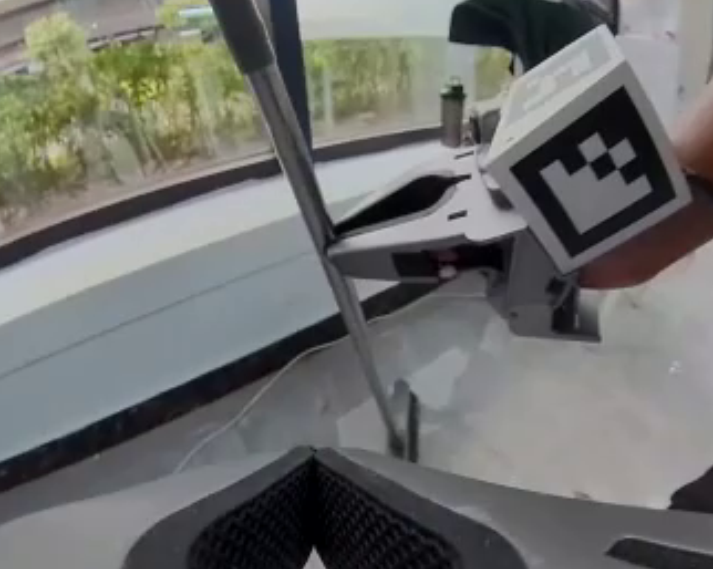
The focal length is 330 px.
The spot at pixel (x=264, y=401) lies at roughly 720 millimetres from the camera.
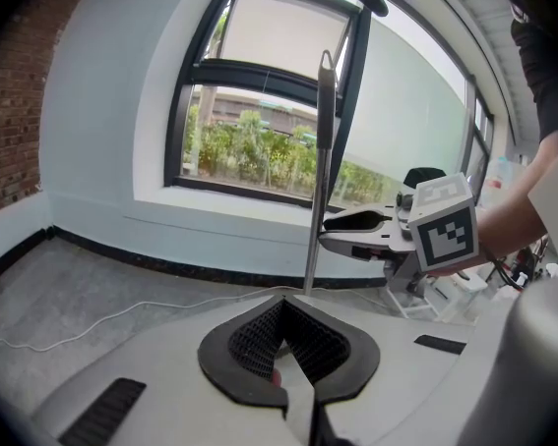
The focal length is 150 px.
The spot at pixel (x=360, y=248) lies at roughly 169 millimetres from the camera.
